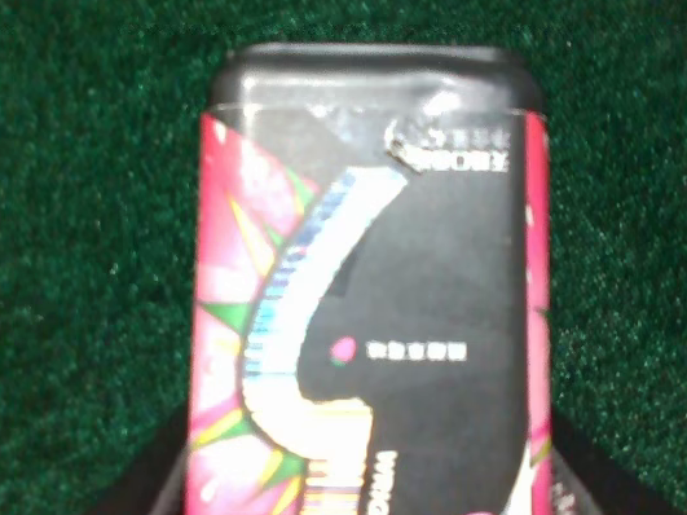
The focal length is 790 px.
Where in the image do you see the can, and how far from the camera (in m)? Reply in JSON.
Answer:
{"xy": [365, 321], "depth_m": 0.082}

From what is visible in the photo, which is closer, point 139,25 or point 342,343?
point 342,343

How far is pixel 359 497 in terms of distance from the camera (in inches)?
3.21

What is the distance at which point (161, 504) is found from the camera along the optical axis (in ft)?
0.259

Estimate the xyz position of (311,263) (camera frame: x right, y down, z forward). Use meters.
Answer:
(-0.003, 0.001, 0.083)

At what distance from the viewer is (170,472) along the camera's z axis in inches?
3.28

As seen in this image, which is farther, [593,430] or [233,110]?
[593,430]

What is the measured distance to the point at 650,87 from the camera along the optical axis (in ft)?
0.452

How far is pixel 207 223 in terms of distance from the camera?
8.4 centimetres

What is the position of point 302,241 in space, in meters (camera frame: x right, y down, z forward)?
(-0.004, -0.002, 0.083)

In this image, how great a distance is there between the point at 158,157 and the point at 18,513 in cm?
6.0

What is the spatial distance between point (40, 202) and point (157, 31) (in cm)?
3.4

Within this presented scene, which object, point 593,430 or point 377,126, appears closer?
point 377,126

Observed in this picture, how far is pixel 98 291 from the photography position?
0.129 m

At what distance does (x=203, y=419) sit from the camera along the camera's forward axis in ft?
0.270

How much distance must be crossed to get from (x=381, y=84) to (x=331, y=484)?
4.2cm

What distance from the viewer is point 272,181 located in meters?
0.083

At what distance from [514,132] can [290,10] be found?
0.065 m
